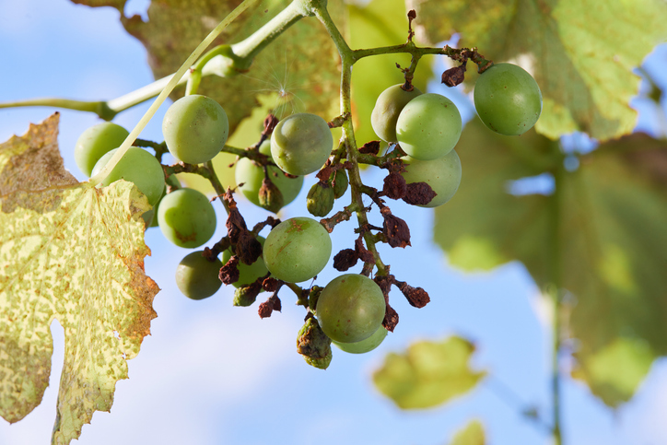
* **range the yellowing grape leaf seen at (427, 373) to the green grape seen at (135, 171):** 26.4 centimetres.
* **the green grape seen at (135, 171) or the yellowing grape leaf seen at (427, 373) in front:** The green grape.
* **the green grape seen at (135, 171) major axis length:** 1.5 centimetres.
